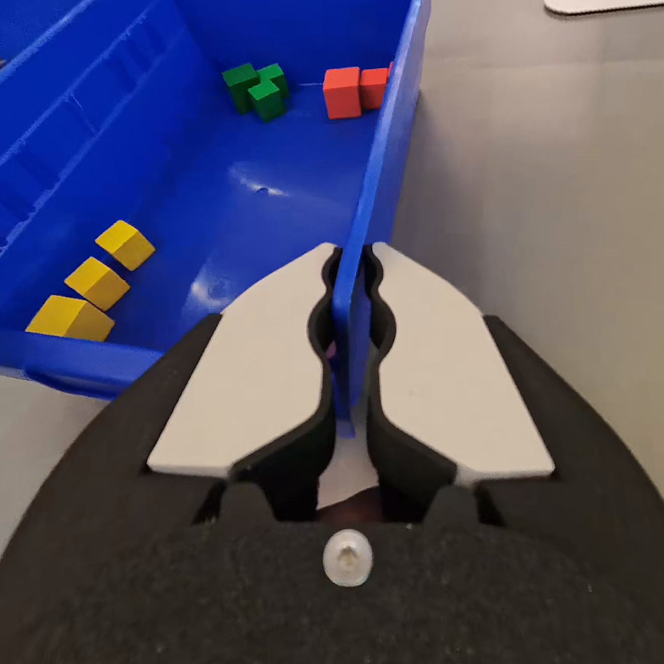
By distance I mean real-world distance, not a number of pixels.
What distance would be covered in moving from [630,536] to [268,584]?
0.048 metres

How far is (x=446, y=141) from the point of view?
260mm

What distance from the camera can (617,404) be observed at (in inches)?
6.34

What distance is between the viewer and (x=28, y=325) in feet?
0.764

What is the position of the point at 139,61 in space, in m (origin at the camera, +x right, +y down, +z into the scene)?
(-0.136, -0.194, 0.270)

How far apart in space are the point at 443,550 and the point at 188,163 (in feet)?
1.059

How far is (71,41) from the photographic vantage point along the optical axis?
23.0 cm

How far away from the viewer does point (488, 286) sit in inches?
7.98

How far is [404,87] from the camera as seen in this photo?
16.5cm

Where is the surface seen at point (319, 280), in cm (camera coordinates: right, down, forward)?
(-0.3, -1.5, 10.5)

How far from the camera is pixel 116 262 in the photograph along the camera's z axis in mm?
267

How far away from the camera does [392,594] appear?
0.051m

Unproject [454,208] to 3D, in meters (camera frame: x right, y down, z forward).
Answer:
(0.075, -0.077, 0.232)

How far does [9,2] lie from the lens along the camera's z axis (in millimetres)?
530
